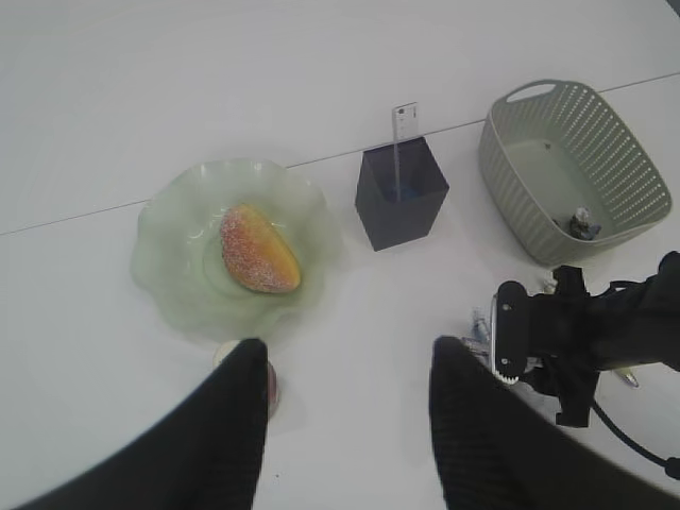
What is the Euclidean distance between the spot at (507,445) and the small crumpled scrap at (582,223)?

~611 mm

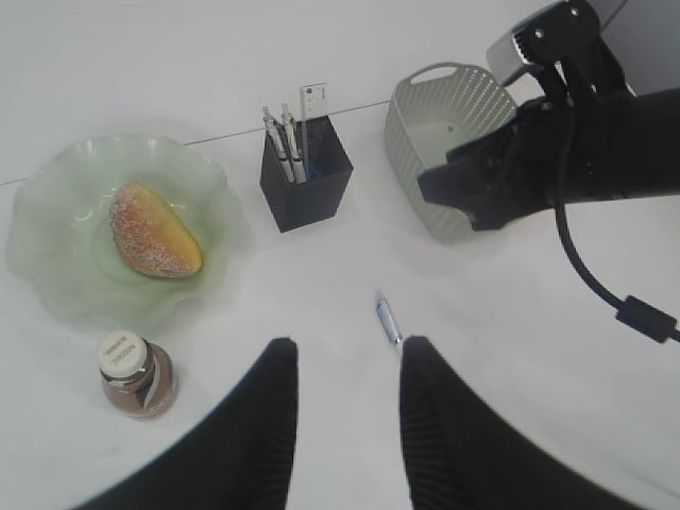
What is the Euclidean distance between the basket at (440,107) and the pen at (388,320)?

~316 mm

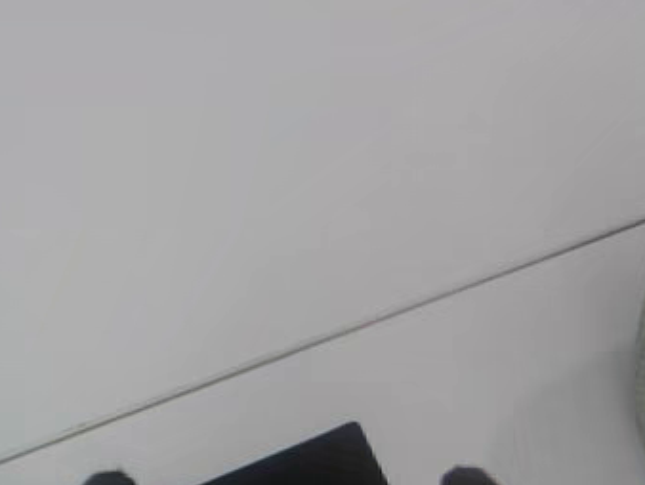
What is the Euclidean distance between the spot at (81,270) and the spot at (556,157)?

~186 mm

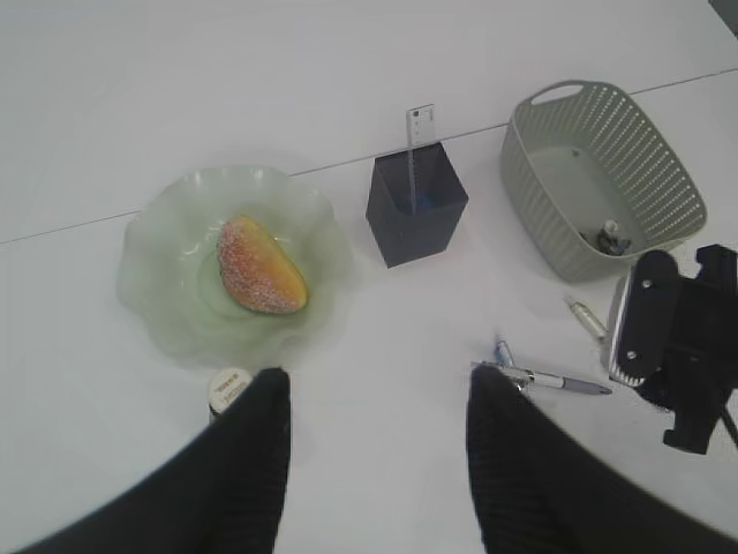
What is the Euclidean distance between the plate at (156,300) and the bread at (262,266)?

~110 mm

